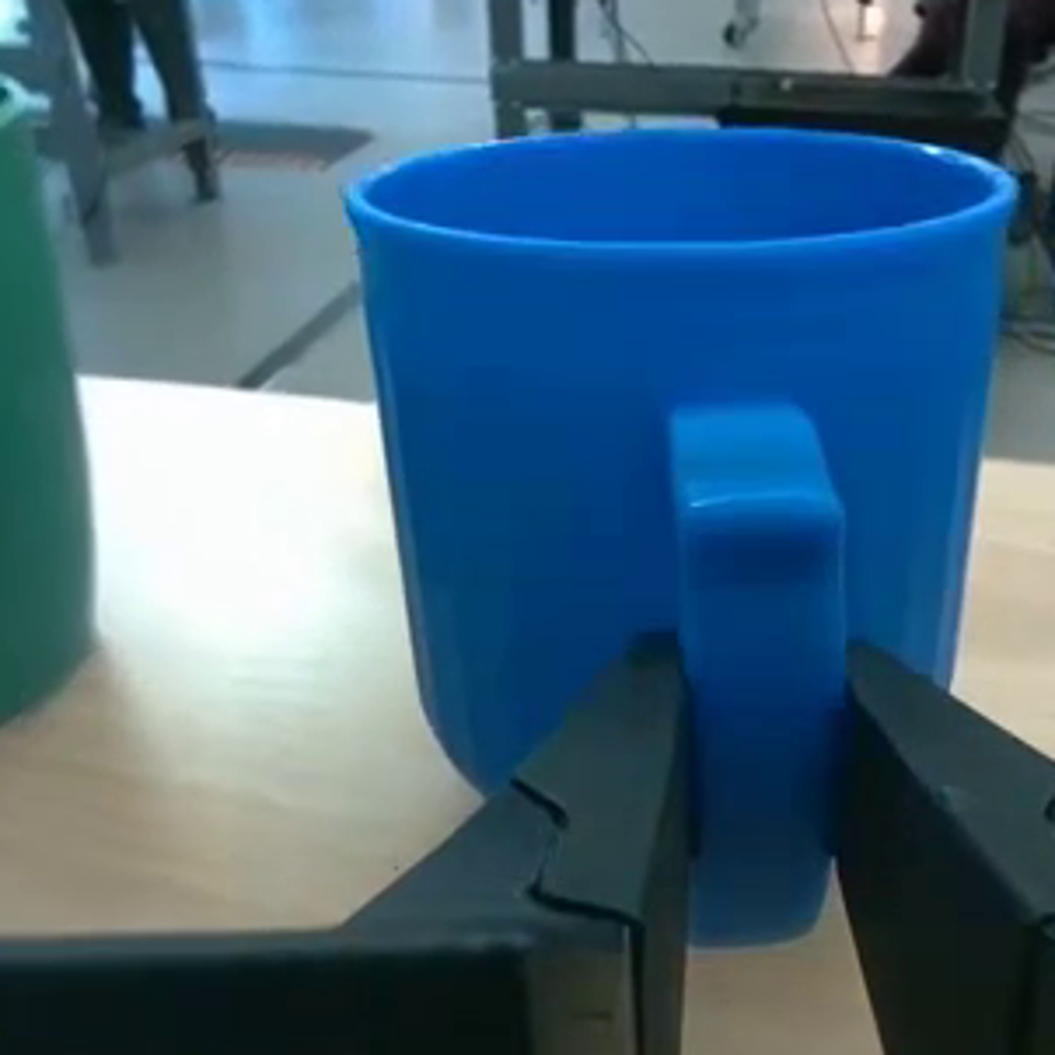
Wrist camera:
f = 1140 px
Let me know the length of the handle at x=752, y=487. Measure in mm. 49 mm.
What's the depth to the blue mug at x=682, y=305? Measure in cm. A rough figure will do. 11 cm.
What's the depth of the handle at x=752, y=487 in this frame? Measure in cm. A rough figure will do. 9 cm.
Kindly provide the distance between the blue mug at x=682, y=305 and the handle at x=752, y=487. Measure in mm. 25 mm.
